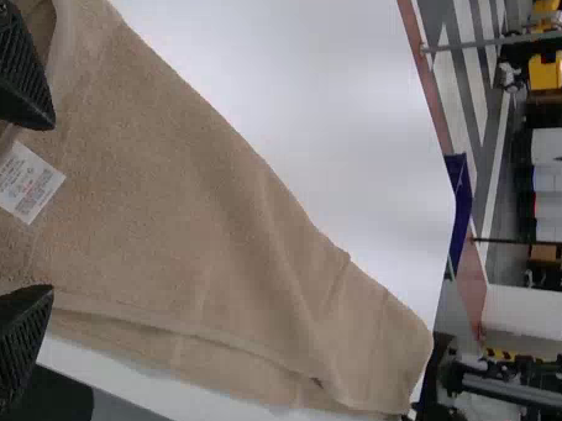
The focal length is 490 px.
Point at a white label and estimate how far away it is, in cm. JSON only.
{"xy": [25, 182], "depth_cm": 23.6}
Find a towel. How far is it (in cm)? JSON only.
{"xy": [193, 199], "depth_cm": 33.8}
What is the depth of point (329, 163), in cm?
52.3
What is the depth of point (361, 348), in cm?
57.1
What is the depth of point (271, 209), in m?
0.413
